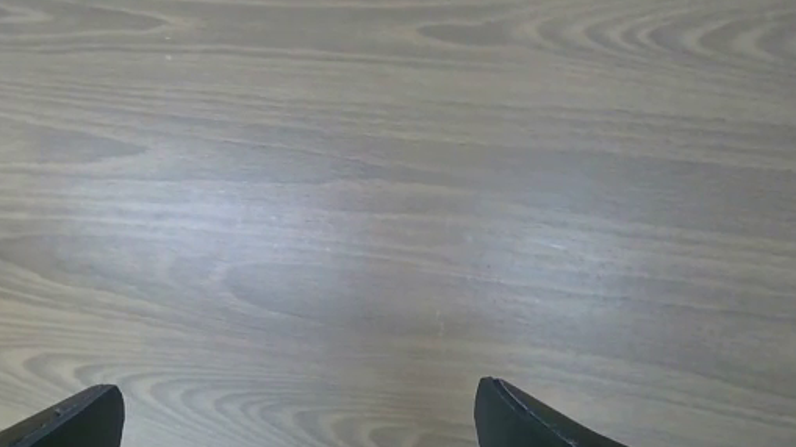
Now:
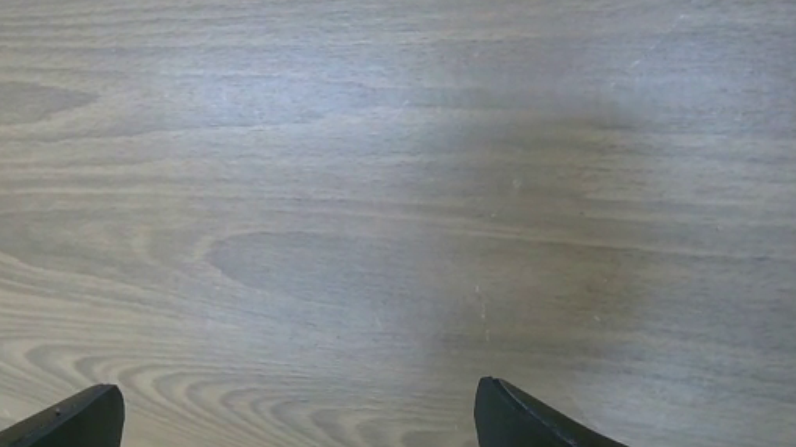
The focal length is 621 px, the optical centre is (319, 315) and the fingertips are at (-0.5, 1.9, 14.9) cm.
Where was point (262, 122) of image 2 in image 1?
[284, 181]
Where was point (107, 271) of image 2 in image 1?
[125, 288]
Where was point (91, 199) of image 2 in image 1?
[123, 228]
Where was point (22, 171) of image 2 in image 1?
[61, 200]
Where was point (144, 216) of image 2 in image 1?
[170, 245]
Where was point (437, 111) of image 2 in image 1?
[416, 185]
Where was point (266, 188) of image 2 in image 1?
[281, 229]
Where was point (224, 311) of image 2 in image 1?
[229, 326]
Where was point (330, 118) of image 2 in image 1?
[338, 183]
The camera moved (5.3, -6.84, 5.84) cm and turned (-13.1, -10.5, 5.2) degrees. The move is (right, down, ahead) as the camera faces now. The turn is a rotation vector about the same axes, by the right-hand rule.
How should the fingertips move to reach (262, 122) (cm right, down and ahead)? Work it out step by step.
Match in image 1: (284, 181)
Lens distortion: small
Corrected for the turn = (284, 181) rotated by (13.1, 10.5, -5.2) degrees = (380, 19)
Disparity in x = 380 - 262 = 118 px
Pixels from centre = 380 - 319 = 61 px
Depth = (focal length * move right - pixels from centre * move ahead) / disparity = (621 * 5.3 - 61 * 5.84) / 118 = (3291.3 - 356.24) / 118 = 2935.06 / 118 = 24.9 cm
Right of the camera = (x - centre x) * depth / focal length = (262 - 319) * 24.9 / 621 = -2.3 cm
Down from the camera = (y - centre y) * depth / focal length = (122 - 315) * 24.9 / 621 = -7.7 cm
From the fingertips = (right, down, depth) - fingertips = (-2.3, -7.7, 24.9) - (-0.5, 1.9, 14.9) = (-1.8, -9.6, 10.0) cm
Between the fingers? no
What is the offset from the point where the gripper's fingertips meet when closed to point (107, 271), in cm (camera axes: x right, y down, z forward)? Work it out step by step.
Match in image 1: (125, 288)
Lens distortion: small
Corrected for the turn = (125, 288) rotated by (13.1, 10.5, -5.2) degrees = (232, 158)
Disparity in x = 232 - 107 = 125 px
Pixels from centre = 232 - 319 = -87 px
Depth = (focal length * move right - pixels from centre * move ahead) / disparity = (621 * 5.3 - (-87) * 5.84) / 125 = (3291.3 - (-508.08)) / 125 = 3799.38 / 125 = 30.4 cm
Right of the camera = (x - centre x) * depth / focal length = (107 - 319) * 30.4 / 621 = -10.4 cm
Down from the camera = (y - centre y) * depth / focal length = (271 - 315) * 30.4 / 621 = -2.2 cm
From the fingertips = (right, down, depth) - fingertips = (-10.4, -2.2, 30.4) - (-0.5, 1.9, 14.9) = (-9.9, -4.1, 15.5) cm
Between the fingers? no
